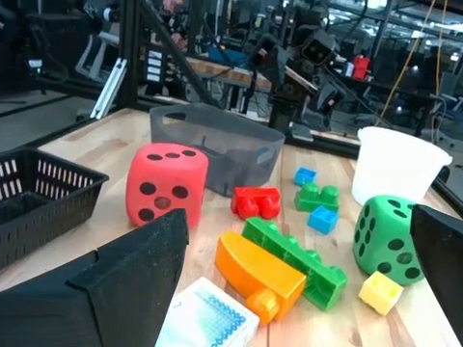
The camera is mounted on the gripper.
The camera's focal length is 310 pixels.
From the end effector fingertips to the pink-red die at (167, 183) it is 25.3 cm.
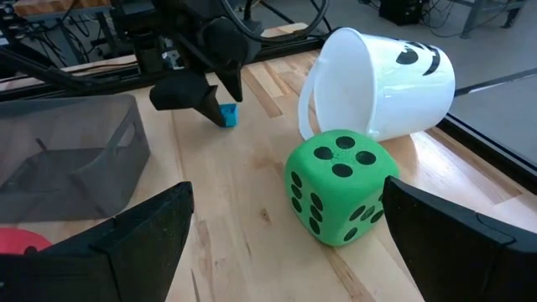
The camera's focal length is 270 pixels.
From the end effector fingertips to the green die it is 11.6 cm.
